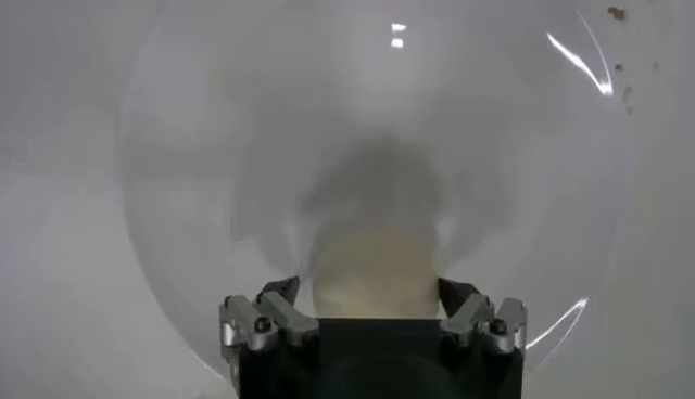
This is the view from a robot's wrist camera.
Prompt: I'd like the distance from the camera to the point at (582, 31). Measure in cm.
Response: 24.2

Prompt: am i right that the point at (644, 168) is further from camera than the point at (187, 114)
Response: Yep.

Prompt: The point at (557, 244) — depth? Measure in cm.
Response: 25.2

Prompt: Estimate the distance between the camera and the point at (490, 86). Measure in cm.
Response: 24.2

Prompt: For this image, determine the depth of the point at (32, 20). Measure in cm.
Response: 21.9

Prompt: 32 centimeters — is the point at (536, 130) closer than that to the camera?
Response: Yep.

